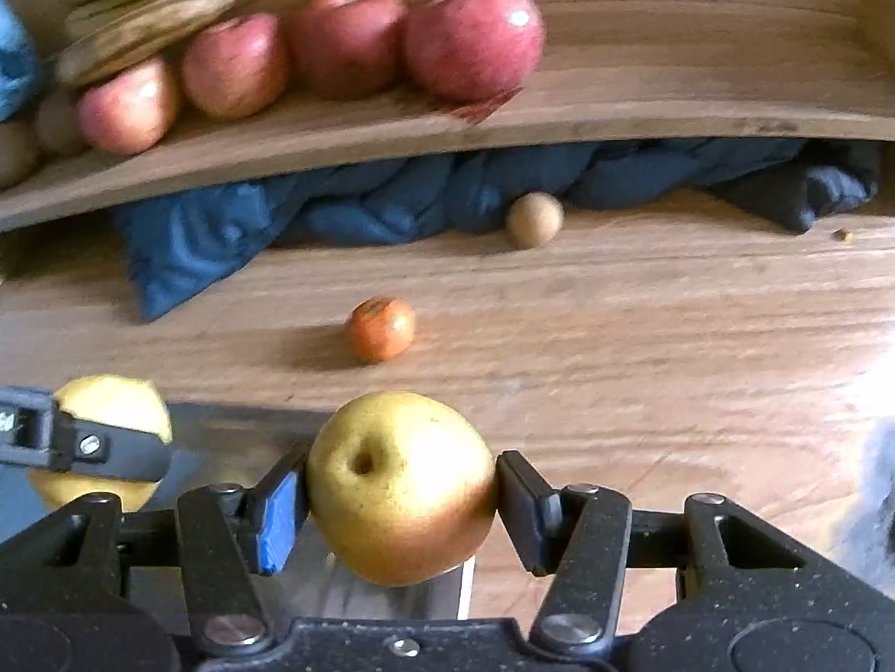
i wonder if the yellow pear is wider than 3 cm
Reply YES or NO. YES
What's the depth to the yellow pear? A rough figure will do. Reply in plain English. 12 cm or so.
Quick check: how far is the yellow pear at (398, 487) from the raised shelf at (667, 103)? A rough figure will do. Reply in plain English. About 23 cm.
How far into the scene is the raised shelf, counting from the camera? A rough figure will do. Reply in plain English. Roughly 25 cm from the viewpoint.
